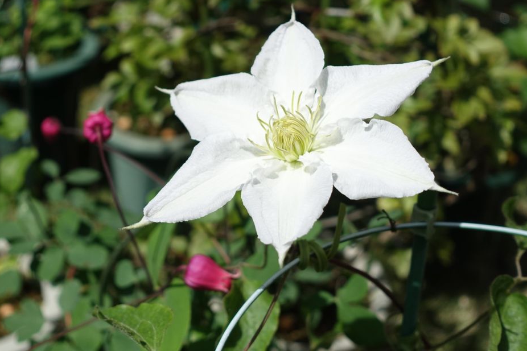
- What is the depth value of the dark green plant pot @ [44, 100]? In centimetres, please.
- About 102.3 centimetres.
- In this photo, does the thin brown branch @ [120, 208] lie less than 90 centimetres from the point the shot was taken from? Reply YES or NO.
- YES.
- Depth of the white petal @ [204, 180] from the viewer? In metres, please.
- About 0.418 metres.
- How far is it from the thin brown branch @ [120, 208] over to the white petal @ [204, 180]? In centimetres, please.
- Around 11.1 centimetres, point to point.
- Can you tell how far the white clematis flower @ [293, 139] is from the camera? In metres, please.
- Looks like 0.432 metres.
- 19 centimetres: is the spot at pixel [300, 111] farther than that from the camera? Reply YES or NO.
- YES.
